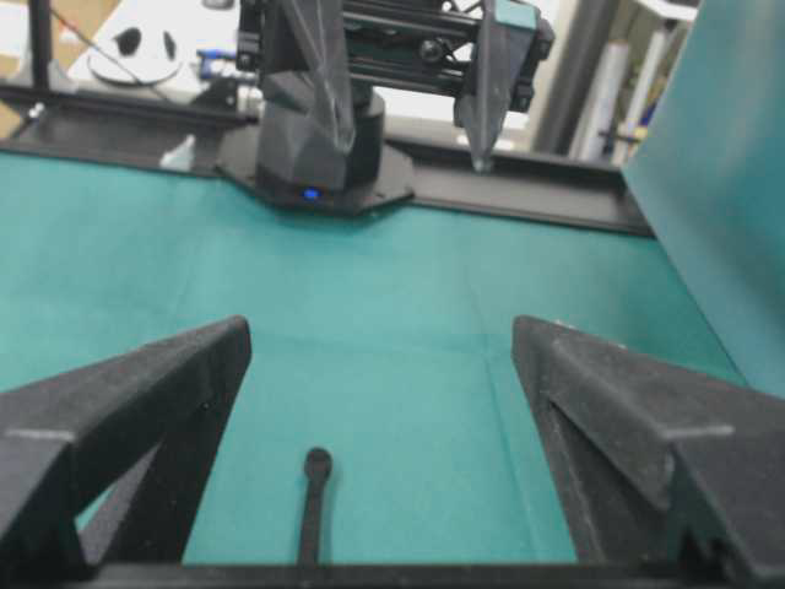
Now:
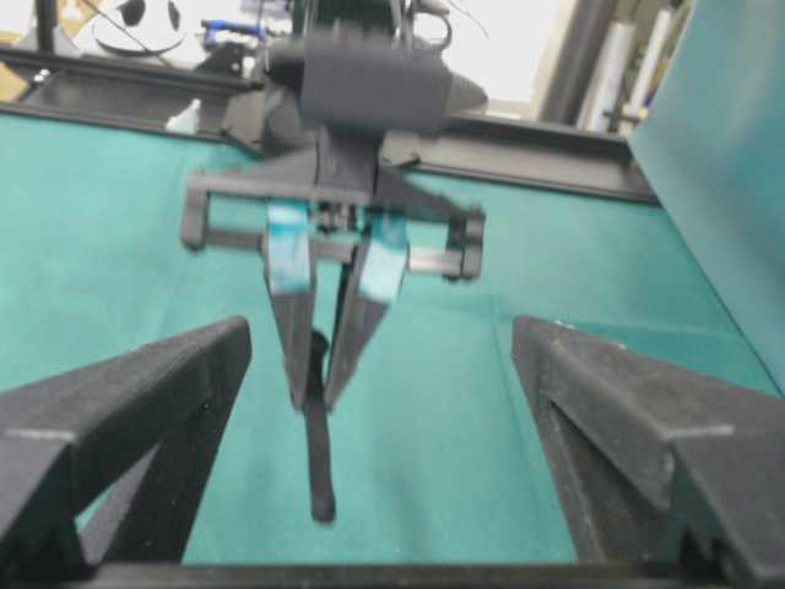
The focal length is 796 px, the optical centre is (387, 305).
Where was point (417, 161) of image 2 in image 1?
[411, 195]
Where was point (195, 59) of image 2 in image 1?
[190, 91]
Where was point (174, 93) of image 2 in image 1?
[169, 129]
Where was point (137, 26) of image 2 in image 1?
[133, 56]
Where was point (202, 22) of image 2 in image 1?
[198, 52]
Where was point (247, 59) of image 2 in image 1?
[242, 90]
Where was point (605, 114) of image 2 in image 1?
[600, 134]
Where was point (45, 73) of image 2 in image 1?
[40, 107]
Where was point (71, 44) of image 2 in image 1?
[66, 79]
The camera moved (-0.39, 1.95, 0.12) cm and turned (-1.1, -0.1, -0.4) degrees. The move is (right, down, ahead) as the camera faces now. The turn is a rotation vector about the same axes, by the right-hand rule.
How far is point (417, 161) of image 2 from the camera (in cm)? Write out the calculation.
Match in image 1: (411, 195)
Lens distortion: small
With the camera's turn undone = (411, 195) rotated by (1.1, 0.1, 0.4) degrees = (413, 180)
Shift in y = 180 - 161 = 19 px
Pixels from centre = 180 - 305 = -125 px
Depth = (focal length * move down - pixels from centre * move ahead) / shift = (796 * 1.95 - (-125) * 0.12) / 19 = (1552.2 - (-15)) / 19 = 1567.2 / 19 = 82.5 cm
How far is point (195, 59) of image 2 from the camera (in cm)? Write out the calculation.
Match in image 1: (190, 91)
Lens distortion: small
With the camera's turn undone = (190, 91) rotated by (1.1, 0.1, 0.4) degrees = (192, 73)
Shift in y = 73 - 59 = 14 px
Pixels from centre = 73 - 305 = -232 px
Depth = (focal length * move down - pixels from centre * move ahead) / shift = (796 * 1.95 - (-232) * 0.12) / 14 = (1552.2 - (-27.84)) / 14 = 1580.04 / 14 = 112.9 cm
